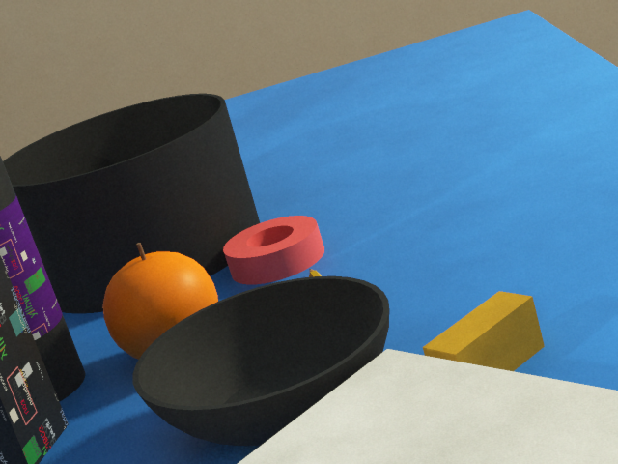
camera-to-pot at (134, 194) distance	29.8 inches
the block at (492, 333) depth (from camera)	21.6 inches
direct distance the pot at (134, 194)–the block at (492, 333)	11.6 inches
the bowl at (262, 357) distance to camera	24.6 inches
greater camera distance (the spot at (176, 115), the spot at (170, 365))	the spot at (176, 115)
distance the bowl at (262, 357) to the spot at (562, 369)	6.4 inches
real distance the spot at (170, 365) to the spot at (176, 115)	13.1 inches
the spot at (255, 390) z-depth	24.0 inches
